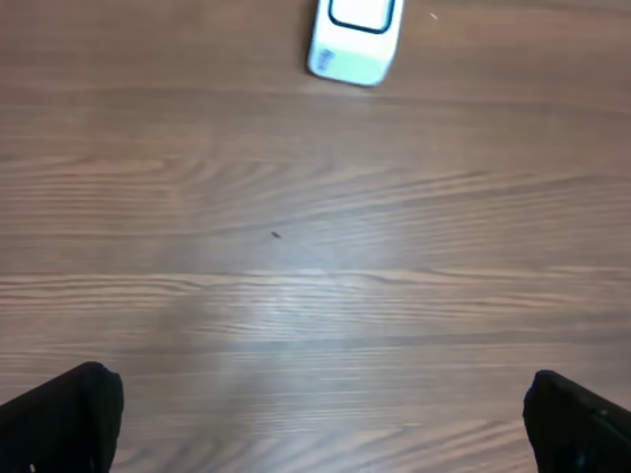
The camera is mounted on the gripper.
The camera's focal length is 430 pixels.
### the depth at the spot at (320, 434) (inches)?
16.6

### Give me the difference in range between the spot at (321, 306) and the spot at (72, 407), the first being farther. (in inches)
14.5

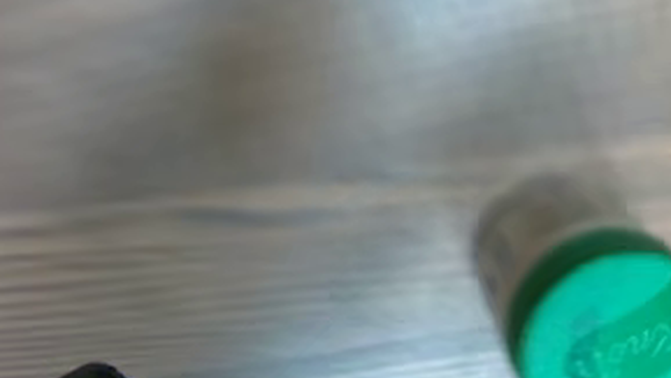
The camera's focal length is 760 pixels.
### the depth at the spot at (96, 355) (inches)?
12.2

